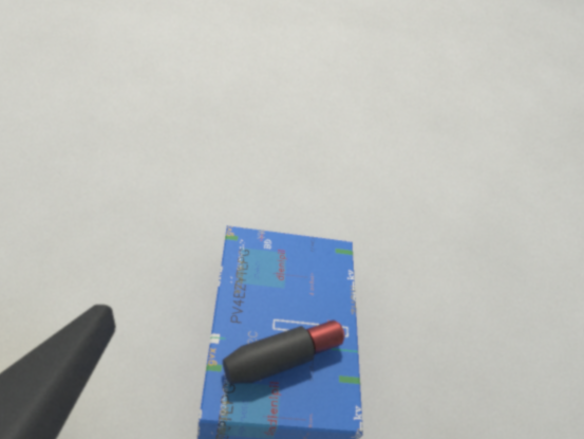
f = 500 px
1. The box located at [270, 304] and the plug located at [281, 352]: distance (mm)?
28 mm
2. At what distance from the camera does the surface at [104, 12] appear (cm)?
33.7 cm
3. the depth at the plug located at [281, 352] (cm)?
16.5 cm
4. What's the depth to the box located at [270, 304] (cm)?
19.0 cm
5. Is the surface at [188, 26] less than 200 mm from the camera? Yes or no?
No
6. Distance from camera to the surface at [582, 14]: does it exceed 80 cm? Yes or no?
No
